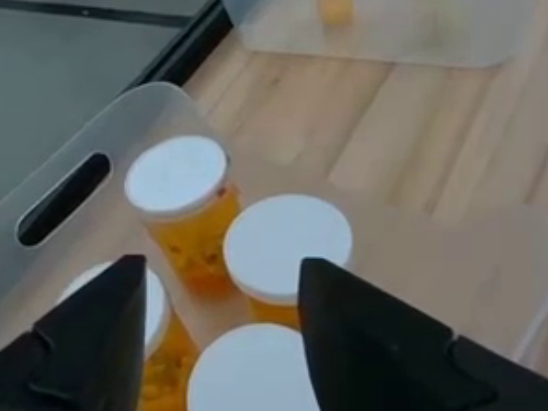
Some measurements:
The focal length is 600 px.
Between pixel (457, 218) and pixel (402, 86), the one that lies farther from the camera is pixel (402, 86).
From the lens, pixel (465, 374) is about 0.07 metres away.
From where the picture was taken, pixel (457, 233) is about 0.30 metres away.
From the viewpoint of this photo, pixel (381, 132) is 0.35 metres away.
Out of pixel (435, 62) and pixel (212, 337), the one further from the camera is pixel (435, 62).
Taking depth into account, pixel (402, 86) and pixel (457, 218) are 0.10 metres apart.
